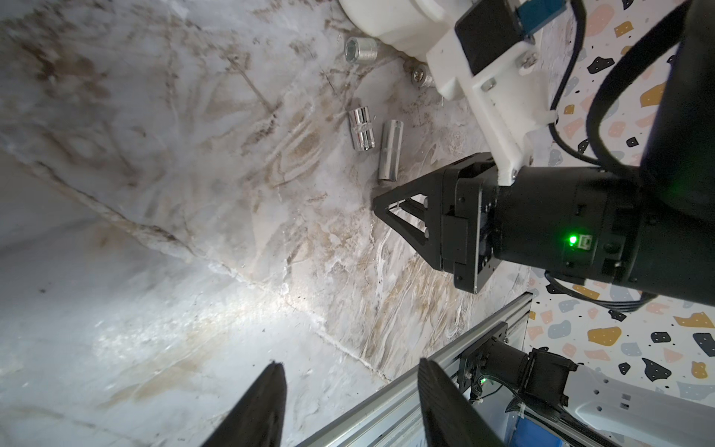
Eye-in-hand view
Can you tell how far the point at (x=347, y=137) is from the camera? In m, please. 0.198 m from the camera.
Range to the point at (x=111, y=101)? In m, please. About 0.111 m from the camera.
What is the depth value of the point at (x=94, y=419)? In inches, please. Close to 4.9 in.
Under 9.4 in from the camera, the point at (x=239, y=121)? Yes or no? Yes.
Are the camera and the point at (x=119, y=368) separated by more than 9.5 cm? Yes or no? Yes.
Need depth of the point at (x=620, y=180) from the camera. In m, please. Approximately 0.114 m.
